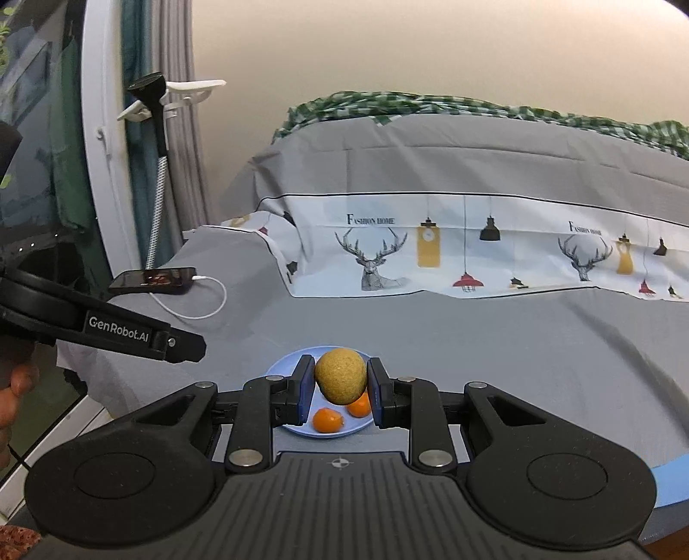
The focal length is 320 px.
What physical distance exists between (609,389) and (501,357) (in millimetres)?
223

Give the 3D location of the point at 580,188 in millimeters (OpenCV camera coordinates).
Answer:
(644, -271, 666)

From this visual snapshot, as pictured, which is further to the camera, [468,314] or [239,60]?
[239,60]

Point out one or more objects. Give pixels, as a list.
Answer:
- plate [284,366]

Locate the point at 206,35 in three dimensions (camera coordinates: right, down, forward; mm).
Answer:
(-527, -980, 878)

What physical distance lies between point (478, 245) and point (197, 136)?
3.501 feet

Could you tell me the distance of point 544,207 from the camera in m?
0.708

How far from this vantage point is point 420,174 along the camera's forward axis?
2.570 feet

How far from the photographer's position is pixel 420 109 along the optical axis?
78.6 cm

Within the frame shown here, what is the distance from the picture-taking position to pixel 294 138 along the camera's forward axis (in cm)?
85.7

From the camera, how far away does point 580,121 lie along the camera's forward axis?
68.3 centimetres

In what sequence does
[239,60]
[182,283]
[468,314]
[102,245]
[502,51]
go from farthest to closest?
[102,245], [239,60], [502,51], [468,314], [182,283]

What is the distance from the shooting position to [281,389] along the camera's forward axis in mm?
100

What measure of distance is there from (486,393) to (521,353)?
535 mm

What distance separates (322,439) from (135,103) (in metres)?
1.015

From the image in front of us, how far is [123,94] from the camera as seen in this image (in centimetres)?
75.6

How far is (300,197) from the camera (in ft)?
2.780

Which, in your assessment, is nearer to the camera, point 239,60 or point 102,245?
point 239,60
